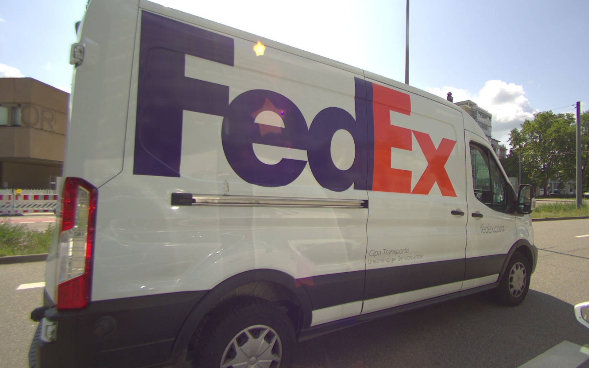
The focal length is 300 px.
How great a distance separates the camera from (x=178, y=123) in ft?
5.65

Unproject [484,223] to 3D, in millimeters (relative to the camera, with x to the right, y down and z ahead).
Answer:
(2211, 425, 3557)

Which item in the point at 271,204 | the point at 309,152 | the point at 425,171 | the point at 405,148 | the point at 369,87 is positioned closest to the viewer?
the point at 271,204

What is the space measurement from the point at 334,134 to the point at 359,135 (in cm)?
26

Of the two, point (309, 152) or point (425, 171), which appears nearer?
point (309, 152)

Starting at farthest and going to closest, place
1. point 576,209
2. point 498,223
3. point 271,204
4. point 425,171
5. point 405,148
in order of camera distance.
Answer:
point 576,209 → point 498,223 → point 425,171 → point 405,148 → point 271,204

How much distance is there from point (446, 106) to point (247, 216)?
245 centimetres

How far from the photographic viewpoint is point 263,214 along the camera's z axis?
1967 millimetres

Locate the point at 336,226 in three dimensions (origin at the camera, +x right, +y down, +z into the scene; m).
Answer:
(0.31, 0.30, 2.32)

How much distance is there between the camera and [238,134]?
1.92 m

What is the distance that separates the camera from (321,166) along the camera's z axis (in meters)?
2.25

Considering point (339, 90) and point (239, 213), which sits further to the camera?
point (339, 90)

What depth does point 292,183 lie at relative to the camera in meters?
2.12

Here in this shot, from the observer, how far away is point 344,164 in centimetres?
237

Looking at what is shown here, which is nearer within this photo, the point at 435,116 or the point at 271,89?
the point at 271,89

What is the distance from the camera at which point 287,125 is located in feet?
6.86

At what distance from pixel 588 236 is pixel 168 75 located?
12612 millimetres

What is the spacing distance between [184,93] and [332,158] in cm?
113

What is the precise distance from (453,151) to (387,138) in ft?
3.42

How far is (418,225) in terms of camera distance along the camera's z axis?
2.87 meters

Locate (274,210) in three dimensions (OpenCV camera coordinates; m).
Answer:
(-0.15, 0.16, 2.02)

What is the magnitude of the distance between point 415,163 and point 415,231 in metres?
0.62

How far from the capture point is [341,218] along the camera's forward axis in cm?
232
